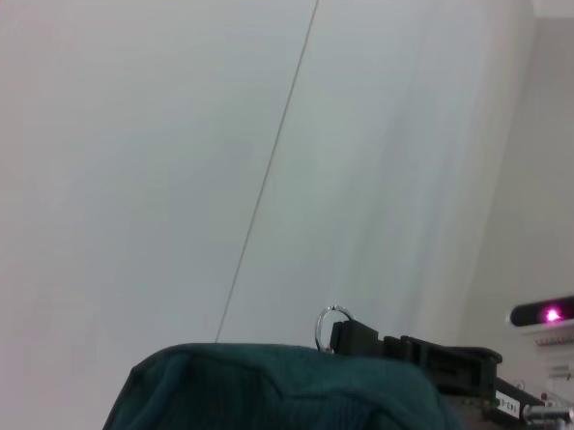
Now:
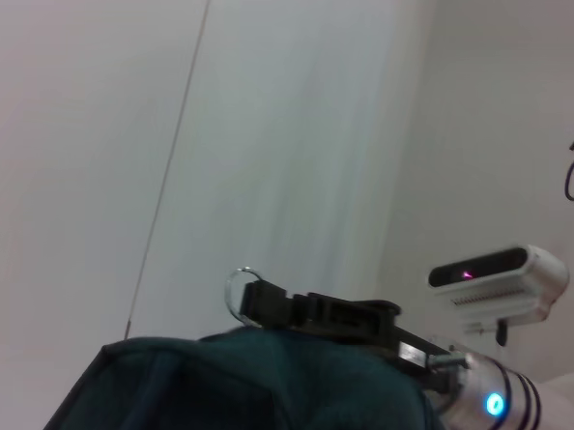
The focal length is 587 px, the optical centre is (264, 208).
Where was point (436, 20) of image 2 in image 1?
[532, 65]
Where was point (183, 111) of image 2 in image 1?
[276, 150]
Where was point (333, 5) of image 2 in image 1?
[426, 50]
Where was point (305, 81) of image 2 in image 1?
[395, 124]
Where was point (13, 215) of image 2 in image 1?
[121, 241]
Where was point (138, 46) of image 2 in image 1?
[240, 90]
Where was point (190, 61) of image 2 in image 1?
[286, 103]
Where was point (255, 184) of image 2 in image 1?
[341, 222]
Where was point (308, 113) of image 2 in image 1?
[397, 155]
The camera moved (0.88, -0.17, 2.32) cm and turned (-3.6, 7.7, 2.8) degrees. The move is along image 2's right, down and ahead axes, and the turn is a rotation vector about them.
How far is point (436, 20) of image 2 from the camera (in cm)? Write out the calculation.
Same point in image 1: (532, 65)
Lens distortion: small
Corrected for the turn = (532, 65) rotated by (3.6, -7.7, -2.8) degrees = (438, 23)
Parallax in y = 23 - 20 = 3 px, too small to triangulate
Depth by eye ≈ 167.3 cm
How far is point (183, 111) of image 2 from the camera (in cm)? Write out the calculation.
Same point in image 1: (276, 150)
Lens distortion: small
Corrected for the turn = (276, 150) rotated by (3.6, -7.7, -2.8) degrees = (193, 113)
Parallax in x = 193 - 183 = 10 px
Pixels from centre = 193 - 264 = -71 px
Depth = (focal length * move right - pixels from centre * move ahead) / parallax = (587 * 0.88 - (-71) * 2.32) / 10 = (516.56 - (-164.72)) / 10 = 681.28 / 10 = 68.1 cm
